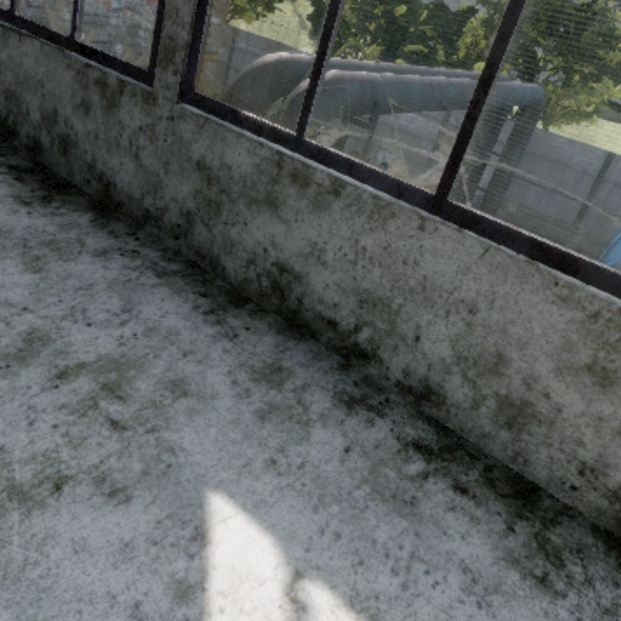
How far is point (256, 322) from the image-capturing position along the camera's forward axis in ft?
9.03

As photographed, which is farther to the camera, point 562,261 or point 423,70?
point 423,70

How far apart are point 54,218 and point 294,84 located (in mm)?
4842

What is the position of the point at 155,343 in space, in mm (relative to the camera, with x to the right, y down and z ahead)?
(-676, 130, 2395)

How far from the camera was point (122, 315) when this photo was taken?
2486mm

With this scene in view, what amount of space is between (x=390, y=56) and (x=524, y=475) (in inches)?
1098

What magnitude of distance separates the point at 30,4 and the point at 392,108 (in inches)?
193

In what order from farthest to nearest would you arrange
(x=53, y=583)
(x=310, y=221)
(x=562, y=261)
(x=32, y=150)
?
(x=32, y=150) > (x=310, y=221) > (x=562, y=261) > (x=53, y=583)

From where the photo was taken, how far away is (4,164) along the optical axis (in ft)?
11.3

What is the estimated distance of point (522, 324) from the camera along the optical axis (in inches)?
86.4

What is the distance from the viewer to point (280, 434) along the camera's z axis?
85.8 inches

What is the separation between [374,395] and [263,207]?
102 cm

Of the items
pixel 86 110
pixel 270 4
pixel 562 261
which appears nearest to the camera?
pixel 562 261

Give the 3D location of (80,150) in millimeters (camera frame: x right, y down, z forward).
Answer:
(-1485, -1035, 3358)

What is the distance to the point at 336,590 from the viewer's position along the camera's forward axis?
1.74m

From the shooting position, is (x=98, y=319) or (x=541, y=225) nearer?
(x=98, y=319)

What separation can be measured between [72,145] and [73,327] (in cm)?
166

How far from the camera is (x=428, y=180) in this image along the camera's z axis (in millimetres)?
22881

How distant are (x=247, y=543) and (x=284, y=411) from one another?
1.98ft

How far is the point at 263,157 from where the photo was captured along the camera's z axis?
8.53ft

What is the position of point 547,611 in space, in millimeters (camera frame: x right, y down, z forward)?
(701, 886, 1907)

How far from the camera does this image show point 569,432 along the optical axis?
2.24 metres

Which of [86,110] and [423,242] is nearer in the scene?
[423,242]
